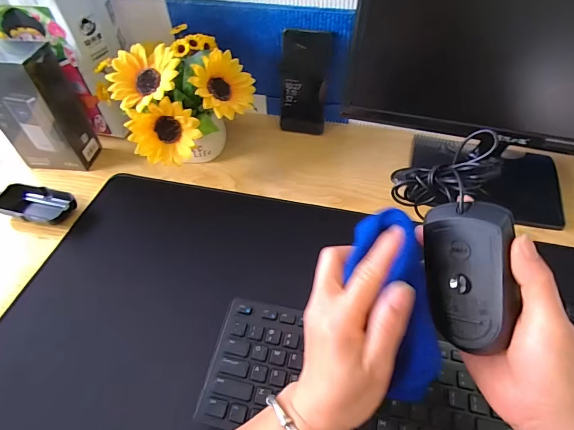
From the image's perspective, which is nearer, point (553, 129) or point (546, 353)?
point (546, 353)

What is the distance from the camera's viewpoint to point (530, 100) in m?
0.73

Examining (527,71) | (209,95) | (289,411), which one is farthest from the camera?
(527,71)

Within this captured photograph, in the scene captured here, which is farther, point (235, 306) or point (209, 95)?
point (209, 95)

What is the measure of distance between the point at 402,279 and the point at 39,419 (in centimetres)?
45.7

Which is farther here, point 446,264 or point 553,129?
point 553,129

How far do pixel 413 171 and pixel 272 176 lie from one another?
29.2cm

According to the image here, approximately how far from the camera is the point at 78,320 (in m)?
0.47

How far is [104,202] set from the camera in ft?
1.72

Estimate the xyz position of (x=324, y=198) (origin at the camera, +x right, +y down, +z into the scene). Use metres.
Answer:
(0.056, -0.025, 0.534)

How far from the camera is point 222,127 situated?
1.964 ft

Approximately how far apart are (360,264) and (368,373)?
0.07 metres

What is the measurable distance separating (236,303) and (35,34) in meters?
0.46

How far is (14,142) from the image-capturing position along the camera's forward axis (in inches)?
21.57

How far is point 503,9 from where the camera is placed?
0.68 metres

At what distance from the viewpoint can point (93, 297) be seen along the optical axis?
0.49 metres

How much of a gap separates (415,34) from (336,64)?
0.32 metres

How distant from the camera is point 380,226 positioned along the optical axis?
0.837 feet

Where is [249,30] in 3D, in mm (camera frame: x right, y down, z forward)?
(-58, -287, 561)

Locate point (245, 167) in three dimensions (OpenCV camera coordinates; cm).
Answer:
(-6.7, -7.7, 59.3)

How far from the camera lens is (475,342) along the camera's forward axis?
251 millimetres

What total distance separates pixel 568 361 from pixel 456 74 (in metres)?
0.71

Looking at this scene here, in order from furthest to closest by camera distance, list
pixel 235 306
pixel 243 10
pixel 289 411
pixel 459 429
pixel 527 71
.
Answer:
pixel 527 71, pixel 243 10, pixel 235 306, pixel 459 429, pixel 289 411
